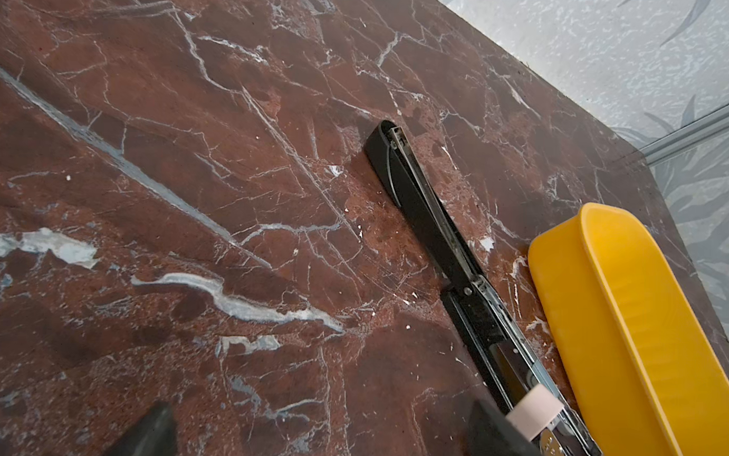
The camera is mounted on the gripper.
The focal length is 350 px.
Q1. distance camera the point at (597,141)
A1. about 68.0 centimetres

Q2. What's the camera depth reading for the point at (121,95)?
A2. about 20.0 centimetres

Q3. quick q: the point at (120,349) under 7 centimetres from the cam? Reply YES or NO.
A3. NO

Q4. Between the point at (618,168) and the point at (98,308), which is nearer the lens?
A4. the point at (98,308)

